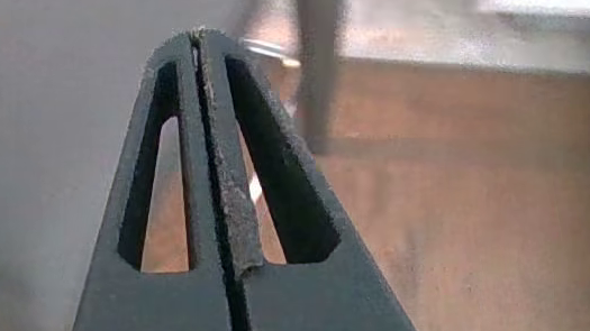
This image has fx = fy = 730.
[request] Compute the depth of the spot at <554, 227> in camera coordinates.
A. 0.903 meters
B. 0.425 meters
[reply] A
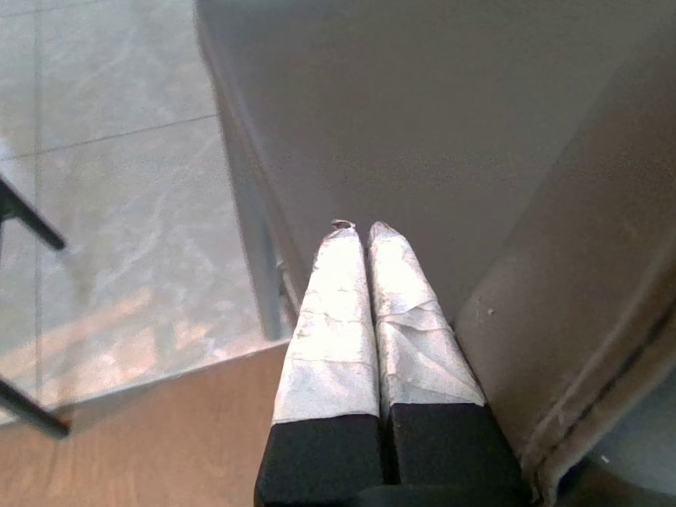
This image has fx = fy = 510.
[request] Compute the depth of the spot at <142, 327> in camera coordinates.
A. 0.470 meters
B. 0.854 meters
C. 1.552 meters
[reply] B
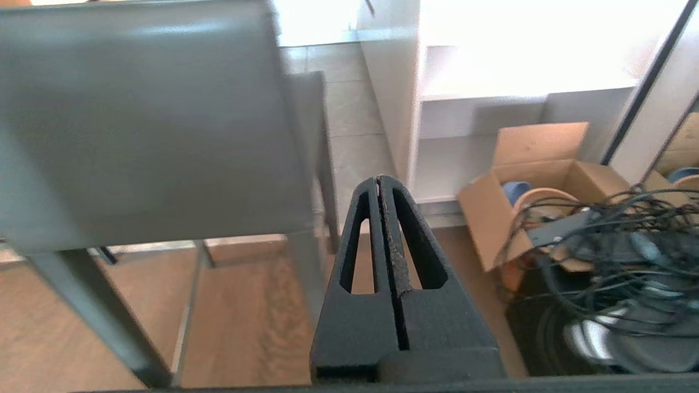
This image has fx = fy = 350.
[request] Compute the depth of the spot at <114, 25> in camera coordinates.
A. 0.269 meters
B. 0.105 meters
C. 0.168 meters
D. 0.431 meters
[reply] A
